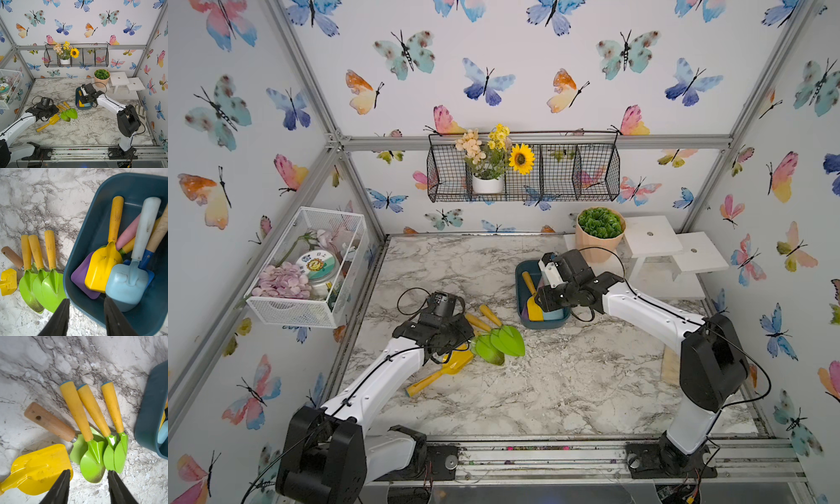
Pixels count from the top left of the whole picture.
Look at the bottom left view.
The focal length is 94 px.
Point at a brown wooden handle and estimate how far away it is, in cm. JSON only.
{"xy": [49, 421], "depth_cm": 13.5}
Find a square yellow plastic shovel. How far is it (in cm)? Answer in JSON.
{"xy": [40, 467], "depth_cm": 15.4}
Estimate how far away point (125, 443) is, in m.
0.215
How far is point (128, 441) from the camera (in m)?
0.253
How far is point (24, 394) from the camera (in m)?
0.147
